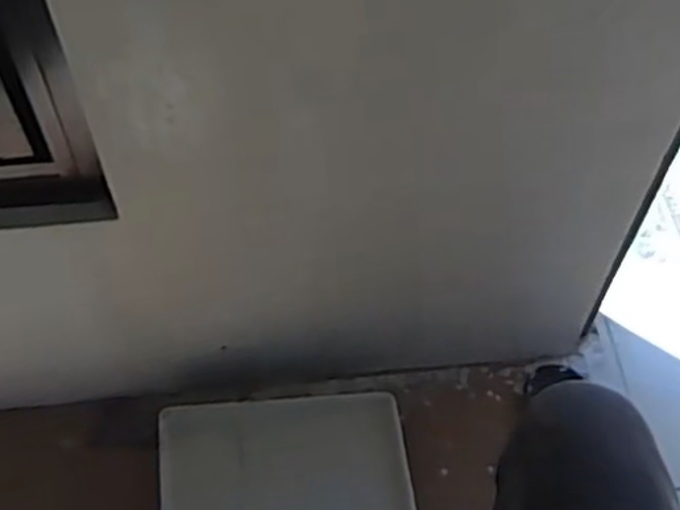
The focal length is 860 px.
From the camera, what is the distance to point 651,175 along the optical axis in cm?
103.1

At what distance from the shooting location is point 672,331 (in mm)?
1626

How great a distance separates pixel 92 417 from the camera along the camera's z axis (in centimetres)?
142.3

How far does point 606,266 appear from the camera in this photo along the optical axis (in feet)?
3.84

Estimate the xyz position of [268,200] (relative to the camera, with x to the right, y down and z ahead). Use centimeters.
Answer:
(-8.5, -6.3, 102.3)

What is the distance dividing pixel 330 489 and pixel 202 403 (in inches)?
9.29

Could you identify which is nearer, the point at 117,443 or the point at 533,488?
the point at 533,488

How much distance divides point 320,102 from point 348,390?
22.86 inches

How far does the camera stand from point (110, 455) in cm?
139.2

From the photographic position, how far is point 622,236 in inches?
44.10

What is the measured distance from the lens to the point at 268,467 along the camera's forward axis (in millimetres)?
1281

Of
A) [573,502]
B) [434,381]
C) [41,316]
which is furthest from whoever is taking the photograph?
[434,381]

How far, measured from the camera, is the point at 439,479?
127.4 centimetres

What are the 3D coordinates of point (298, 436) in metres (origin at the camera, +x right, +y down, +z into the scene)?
(-0.064, 0.278, 1.305)

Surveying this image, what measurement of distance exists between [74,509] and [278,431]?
34.2cm

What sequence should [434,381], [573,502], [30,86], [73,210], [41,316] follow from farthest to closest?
[434,381] > [41,316] > [73,210] > [30,86] > [573,502]

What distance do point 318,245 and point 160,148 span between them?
0.28m

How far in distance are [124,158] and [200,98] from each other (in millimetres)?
110

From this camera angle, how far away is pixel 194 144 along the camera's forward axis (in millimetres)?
911

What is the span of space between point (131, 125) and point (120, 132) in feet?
0.05

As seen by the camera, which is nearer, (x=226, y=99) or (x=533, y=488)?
(x=533, y=488)

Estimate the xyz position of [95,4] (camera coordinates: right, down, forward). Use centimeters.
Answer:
(-21.2, -21.6, 75.8)

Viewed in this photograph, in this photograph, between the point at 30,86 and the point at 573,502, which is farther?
the point at 30,86
